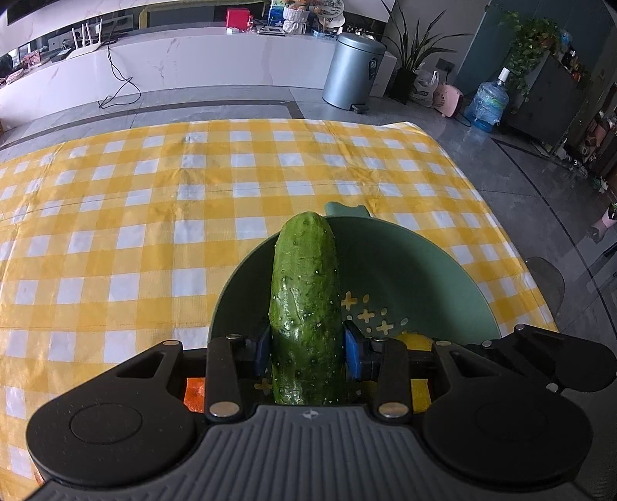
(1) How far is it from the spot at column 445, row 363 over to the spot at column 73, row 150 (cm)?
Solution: Best guess: 48.1 cm.
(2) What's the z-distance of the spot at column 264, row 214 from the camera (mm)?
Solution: Depth: 291 mm.
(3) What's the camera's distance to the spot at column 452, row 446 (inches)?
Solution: About 1.7 in.
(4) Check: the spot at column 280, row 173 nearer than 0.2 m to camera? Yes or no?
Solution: No.
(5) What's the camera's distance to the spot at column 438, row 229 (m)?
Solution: Roughly 0.337 m from the viewpoint.
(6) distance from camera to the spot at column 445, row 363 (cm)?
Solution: Somewhere near 8.0 cm.
